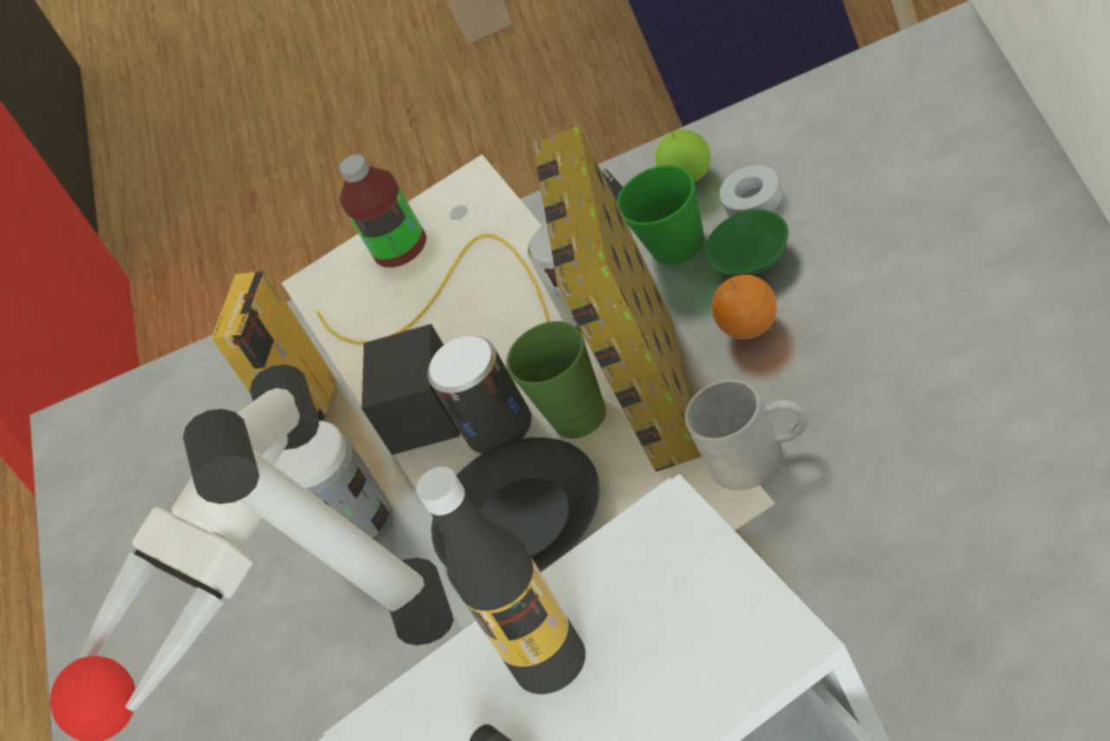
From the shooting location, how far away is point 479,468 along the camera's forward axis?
228.9 centimetres

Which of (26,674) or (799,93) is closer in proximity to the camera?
(799,93)

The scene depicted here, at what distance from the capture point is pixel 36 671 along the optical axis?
11.598 ft

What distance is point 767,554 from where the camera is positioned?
211.0 centimetres

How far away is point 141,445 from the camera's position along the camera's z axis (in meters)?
2.521

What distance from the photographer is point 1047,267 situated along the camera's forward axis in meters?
2.217

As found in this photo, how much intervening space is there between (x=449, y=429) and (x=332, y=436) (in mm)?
149

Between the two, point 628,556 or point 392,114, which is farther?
point 392,114

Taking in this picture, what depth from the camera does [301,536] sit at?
192.3 cm

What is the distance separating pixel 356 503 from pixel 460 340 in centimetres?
19.4

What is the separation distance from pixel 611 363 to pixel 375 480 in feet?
1.061

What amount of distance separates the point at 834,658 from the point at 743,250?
0.783 m

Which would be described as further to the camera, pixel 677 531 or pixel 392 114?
pixel 392 114

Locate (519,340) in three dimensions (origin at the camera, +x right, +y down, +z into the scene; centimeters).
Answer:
(-3.5, -3.0, 226.5)

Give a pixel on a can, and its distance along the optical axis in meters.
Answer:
(479, 393), 2.248 meters

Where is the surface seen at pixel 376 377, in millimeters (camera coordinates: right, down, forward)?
(-184, 8, 2336)

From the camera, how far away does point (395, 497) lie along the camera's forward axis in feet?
7.641

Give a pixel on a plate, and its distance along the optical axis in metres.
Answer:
(532, 495), 2.258 metres

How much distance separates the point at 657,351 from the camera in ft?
7.076
